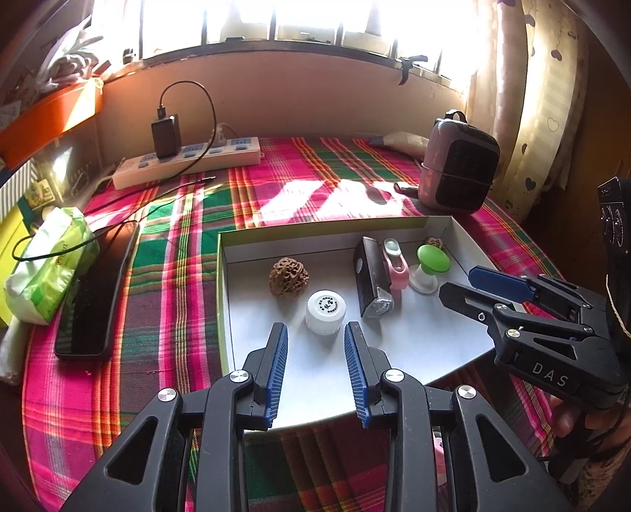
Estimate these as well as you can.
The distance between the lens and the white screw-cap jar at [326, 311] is 16.1 cm.
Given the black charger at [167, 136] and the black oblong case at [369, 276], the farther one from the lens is the black charger.
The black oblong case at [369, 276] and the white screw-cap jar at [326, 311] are 4.3 cm apart.
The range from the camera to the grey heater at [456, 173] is 26.0 cm.
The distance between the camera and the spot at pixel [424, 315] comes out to 18.9 cm.
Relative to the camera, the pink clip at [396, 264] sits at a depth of 20.2 cm.
